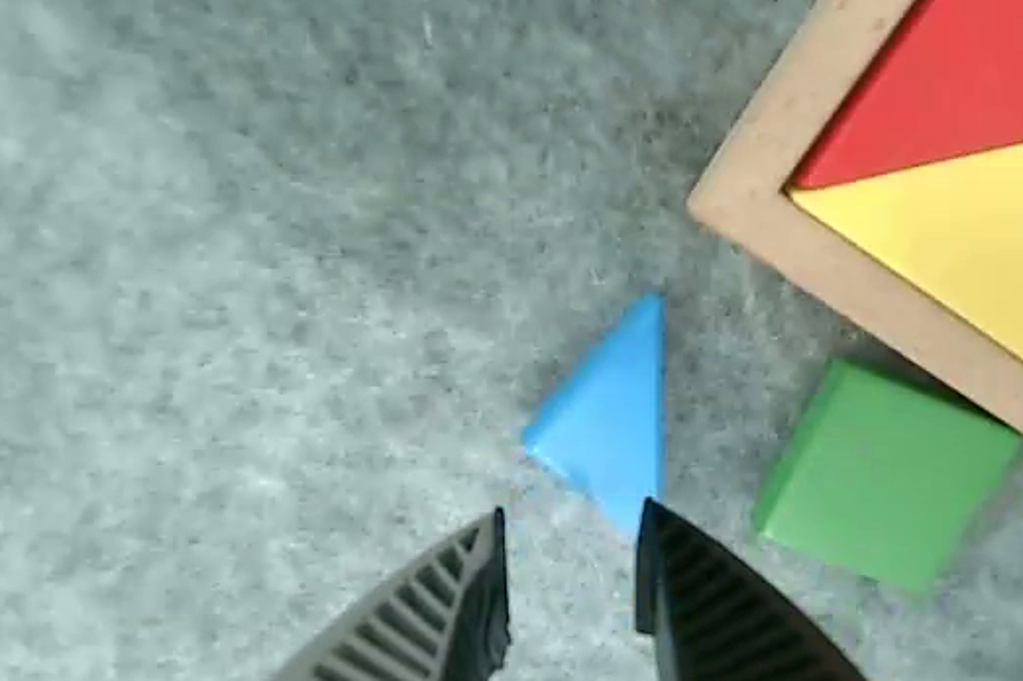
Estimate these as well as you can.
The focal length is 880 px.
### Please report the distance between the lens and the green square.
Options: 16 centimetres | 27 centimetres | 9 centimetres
16 centimetres

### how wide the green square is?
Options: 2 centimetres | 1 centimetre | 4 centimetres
4 centimetres

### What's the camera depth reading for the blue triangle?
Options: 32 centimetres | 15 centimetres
15 centimetres

